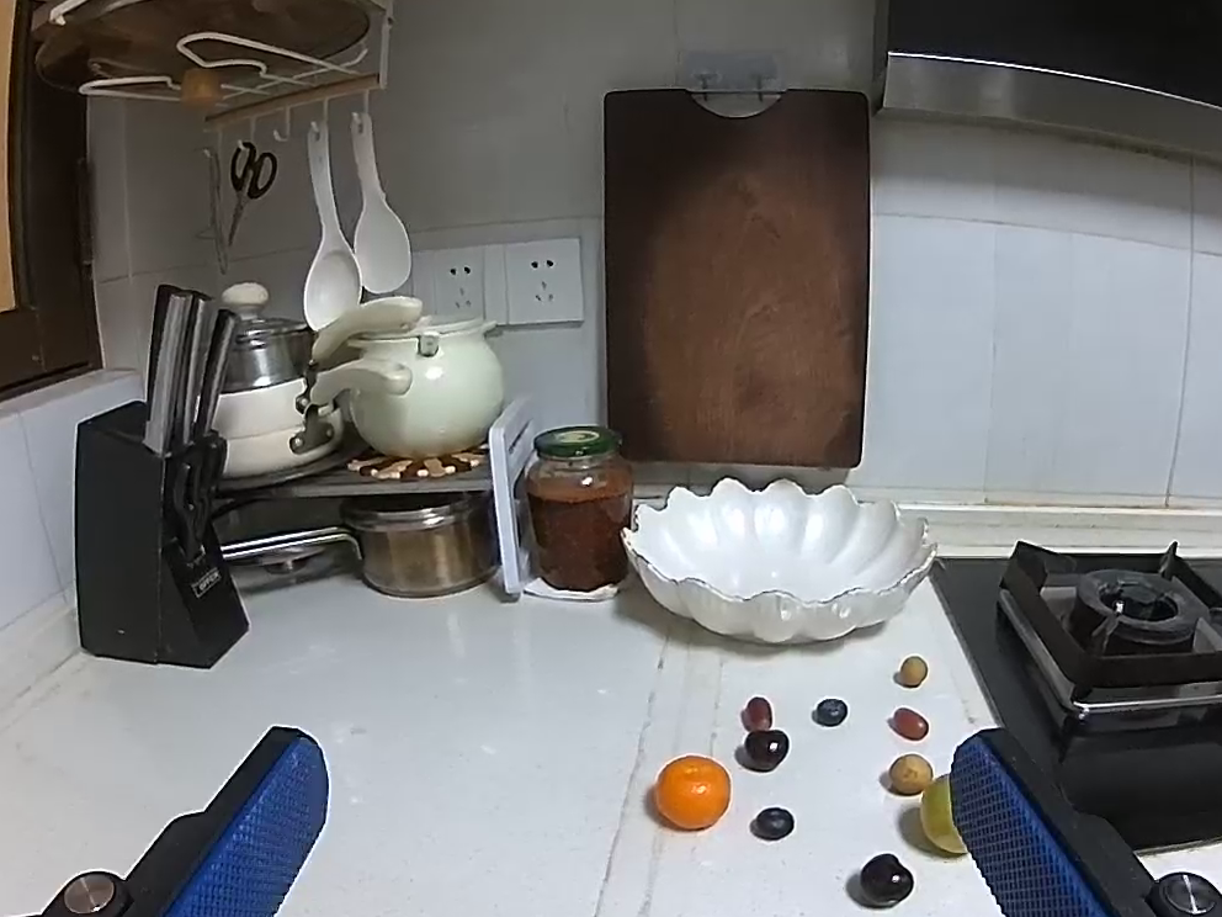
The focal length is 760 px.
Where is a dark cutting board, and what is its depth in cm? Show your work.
Pixel: (739, 227)
Edges: (604, 277), (867, 279)
Apparent span = √((867 - 604)² + (279 - 277)²) = 263 px
Real span ≈ 26.4 cm
Distance = focal length × real span / apparent span = 760 × 26.4 / 263 = 76.3 cm
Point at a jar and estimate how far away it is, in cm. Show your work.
Pixel: (574, 483)
Edges: (578, 427), (578, 590)
Apparent span = 590 - 427 = 163 px
Real span ≈ 15.5 cm
Distance = focal length × real span / apparent span = 760 × 15.5 / 163 = 72.3 cm
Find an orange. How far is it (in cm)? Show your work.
Pixel: (691, 795)
Edges: (654, 792), (729, 792)
Apparent span = 729 - 654 = 75 px
Real span ≈ 4.3 cm
Distance = focal length × real span / apparent span = 760 × 4.3 / 75 = 43.6 cm
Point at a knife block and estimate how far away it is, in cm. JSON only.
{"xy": [157, 594], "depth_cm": 56.0}
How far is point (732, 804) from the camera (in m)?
0.440
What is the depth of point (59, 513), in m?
0.602
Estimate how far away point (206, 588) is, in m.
0.600
